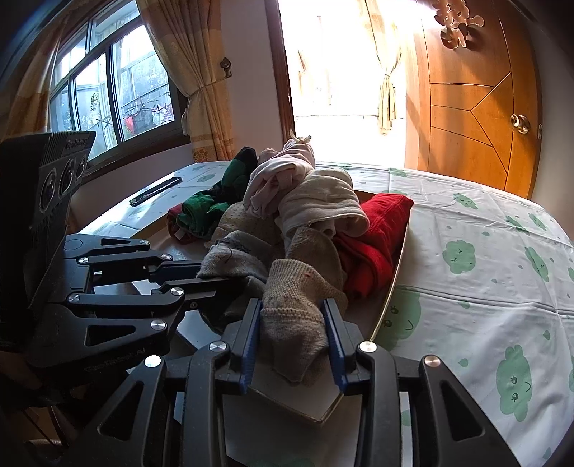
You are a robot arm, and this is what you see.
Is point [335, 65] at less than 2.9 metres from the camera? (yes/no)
yes
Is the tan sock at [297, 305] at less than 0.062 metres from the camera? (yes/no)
no
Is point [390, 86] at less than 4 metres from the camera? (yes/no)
yes
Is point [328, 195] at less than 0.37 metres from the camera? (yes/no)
yes
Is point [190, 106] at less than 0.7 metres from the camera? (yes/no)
no
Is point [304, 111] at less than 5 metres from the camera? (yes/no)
yes
